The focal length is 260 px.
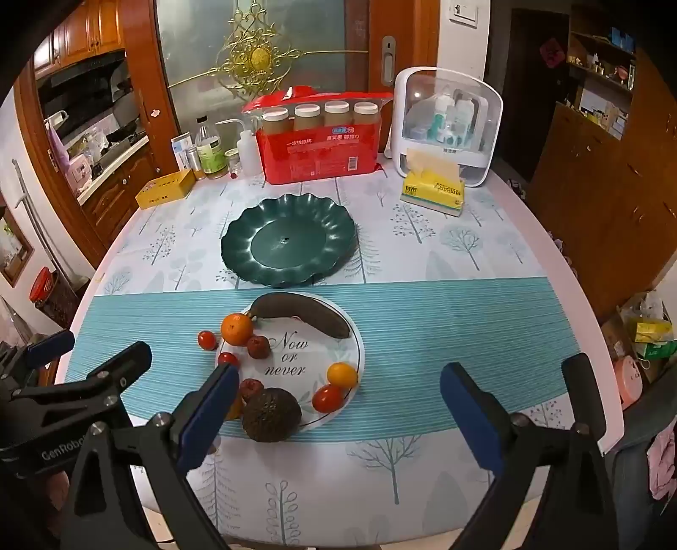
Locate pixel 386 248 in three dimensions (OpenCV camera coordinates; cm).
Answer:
(8.3, -7.6, 44.8)

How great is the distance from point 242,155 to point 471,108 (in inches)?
24.68

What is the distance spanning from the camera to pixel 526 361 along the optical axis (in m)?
0.305

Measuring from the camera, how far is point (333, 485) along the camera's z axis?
0.754 feet

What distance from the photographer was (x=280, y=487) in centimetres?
22.7

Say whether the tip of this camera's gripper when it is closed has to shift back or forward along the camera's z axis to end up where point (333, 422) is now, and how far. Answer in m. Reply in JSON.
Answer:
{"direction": "forward", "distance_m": 0.148}

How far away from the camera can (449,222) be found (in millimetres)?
494

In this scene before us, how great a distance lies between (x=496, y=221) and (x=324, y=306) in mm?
449

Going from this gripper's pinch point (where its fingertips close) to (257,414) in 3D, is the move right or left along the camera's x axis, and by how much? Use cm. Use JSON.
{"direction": "left", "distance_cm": 8.5}

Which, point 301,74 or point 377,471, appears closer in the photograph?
point 377,471

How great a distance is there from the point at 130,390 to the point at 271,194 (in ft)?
1.661

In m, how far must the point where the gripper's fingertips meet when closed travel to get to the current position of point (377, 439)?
0.195

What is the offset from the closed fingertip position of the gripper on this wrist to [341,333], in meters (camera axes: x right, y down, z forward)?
(0.001, 0.018, 0.202)

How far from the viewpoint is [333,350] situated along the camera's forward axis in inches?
13.20

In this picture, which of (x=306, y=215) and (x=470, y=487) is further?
(x=306, y=215)

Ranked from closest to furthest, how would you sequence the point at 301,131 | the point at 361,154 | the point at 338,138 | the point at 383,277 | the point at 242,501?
the point at 242,501 < the point at 383,277 < the point at 301,131 < the point at 338,138 < the point at 361,154

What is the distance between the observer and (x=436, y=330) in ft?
1.142

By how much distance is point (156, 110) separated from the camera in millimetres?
500

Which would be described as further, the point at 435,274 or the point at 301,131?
the point at 301,131

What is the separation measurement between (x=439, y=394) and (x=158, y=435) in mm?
309

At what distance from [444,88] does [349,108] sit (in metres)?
0.269

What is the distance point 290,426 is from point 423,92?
71.5cm

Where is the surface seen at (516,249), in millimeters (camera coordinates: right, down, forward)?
(371, -88, 448)

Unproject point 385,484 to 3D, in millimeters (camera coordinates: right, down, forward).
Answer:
(52, 218, 229)

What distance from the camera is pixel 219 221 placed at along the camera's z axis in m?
0.516

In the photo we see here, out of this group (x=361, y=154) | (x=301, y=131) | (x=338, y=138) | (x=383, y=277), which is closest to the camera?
(x=383, y=277)

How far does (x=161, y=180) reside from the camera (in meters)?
0.600
